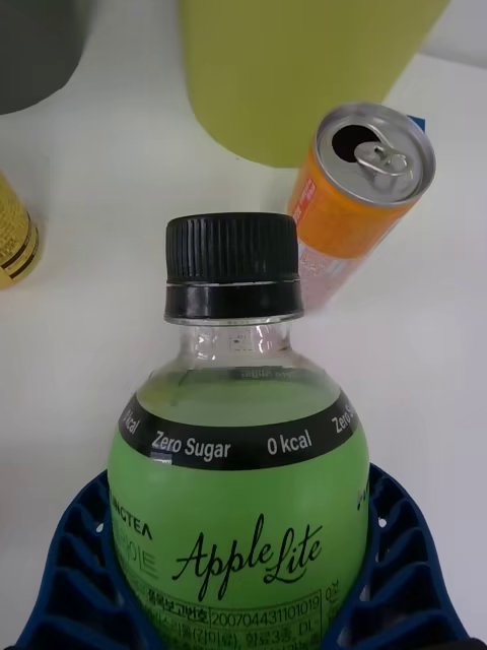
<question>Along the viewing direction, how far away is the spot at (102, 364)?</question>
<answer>about 25.2 centimetres</answer>
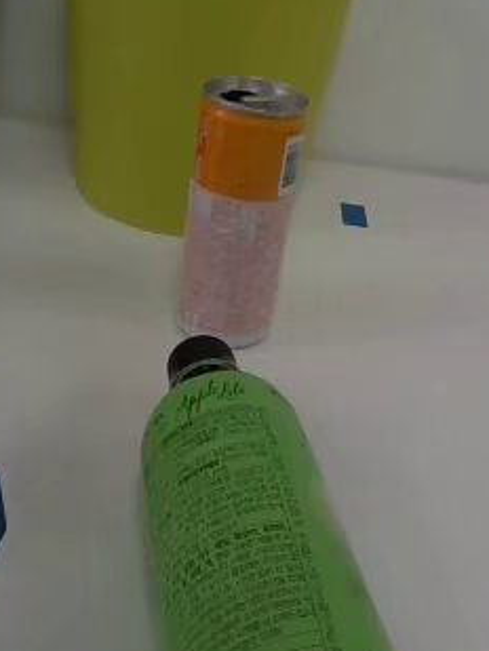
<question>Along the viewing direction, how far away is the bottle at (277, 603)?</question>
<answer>about 23.5 centimetres</answer>
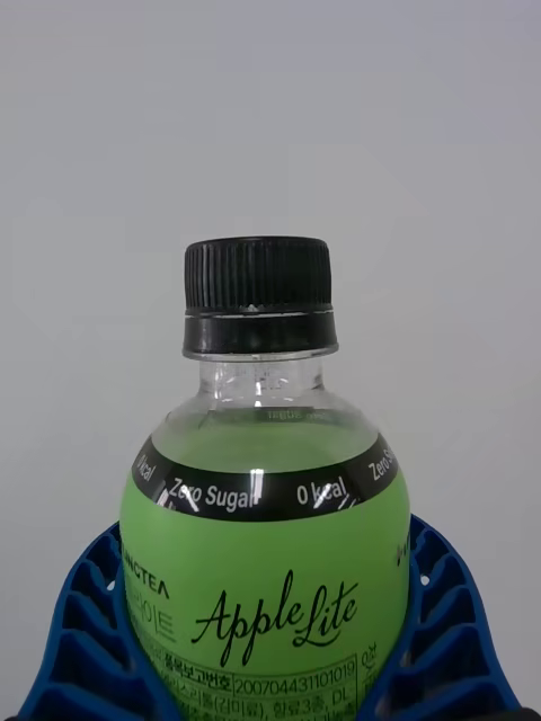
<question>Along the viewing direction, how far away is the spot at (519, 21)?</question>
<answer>about 26.9 centimetres</answer>
